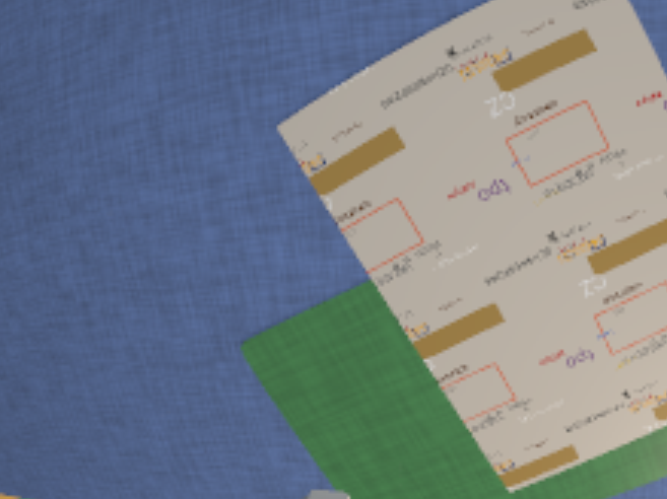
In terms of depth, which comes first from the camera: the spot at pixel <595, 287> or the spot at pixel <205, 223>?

spot at pixel <595, 287>

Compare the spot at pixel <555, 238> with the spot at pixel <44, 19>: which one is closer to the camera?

spot at pixel <555, 238>

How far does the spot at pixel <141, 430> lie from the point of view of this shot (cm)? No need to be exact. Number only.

41

